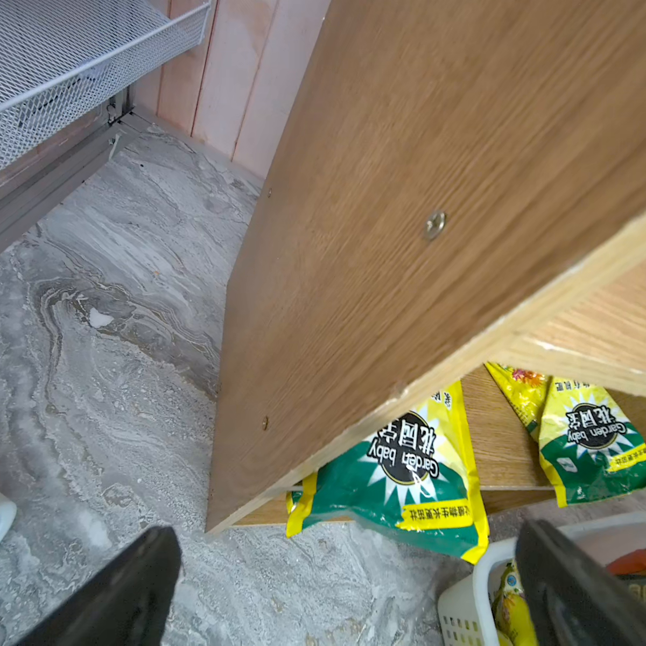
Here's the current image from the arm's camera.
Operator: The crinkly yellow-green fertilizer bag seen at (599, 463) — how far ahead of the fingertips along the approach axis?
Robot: 133mm.
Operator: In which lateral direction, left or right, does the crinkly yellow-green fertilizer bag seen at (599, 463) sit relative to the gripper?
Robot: The crinkly yellow-green fertilizer bag seen at (599, 463)? right.
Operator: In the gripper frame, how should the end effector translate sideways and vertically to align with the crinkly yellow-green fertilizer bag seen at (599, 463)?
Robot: It's 184mm right and 112mm down in the gripper's frame.
